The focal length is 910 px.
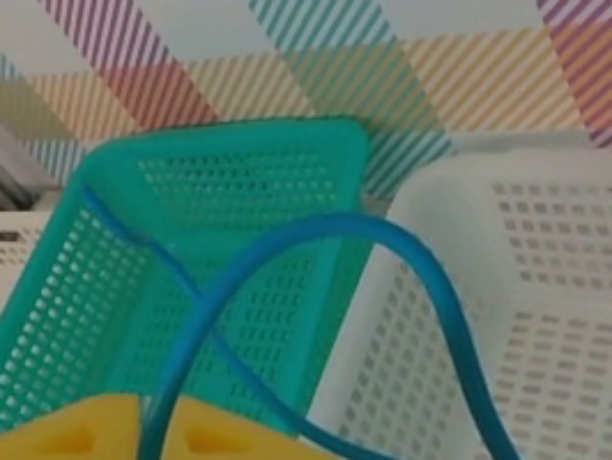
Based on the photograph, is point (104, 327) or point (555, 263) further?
point (104, 327)

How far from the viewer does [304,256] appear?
0.712m

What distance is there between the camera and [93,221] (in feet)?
2.379

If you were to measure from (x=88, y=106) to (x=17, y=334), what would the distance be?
0.676 ft

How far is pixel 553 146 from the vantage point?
60.3 centimetres

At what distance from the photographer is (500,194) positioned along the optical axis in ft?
1.865

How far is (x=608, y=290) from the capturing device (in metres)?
0.585

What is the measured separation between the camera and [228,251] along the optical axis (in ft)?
2.453

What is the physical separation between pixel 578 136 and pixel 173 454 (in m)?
0.546

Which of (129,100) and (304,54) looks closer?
(304,54)

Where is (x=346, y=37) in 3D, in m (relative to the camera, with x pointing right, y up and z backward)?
(0.025, 0.122, -0.577)

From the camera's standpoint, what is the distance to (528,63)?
1.797ft

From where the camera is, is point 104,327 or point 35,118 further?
point 35,118

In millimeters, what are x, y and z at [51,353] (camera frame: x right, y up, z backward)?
(-193, -95, -686)

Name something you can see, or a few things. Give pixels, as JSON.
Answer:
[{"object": "blue cable", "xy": [194, 290]}]

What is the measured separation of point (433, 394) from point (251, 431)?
49.4 cm

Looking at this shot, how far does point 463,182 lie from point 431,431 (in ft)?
0.476

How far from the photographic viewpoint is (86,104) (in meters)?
0.752
